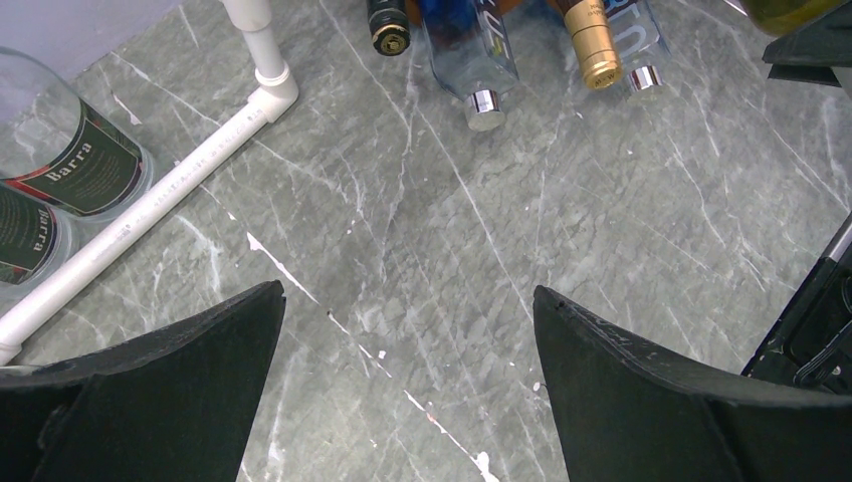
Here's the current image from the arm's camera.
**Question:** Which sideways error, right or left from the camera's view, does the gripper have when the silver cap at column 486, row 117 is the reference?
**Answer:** left

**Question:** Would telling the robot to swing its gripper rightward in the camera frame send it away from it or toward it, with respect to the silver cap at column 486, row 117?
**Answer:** toward it

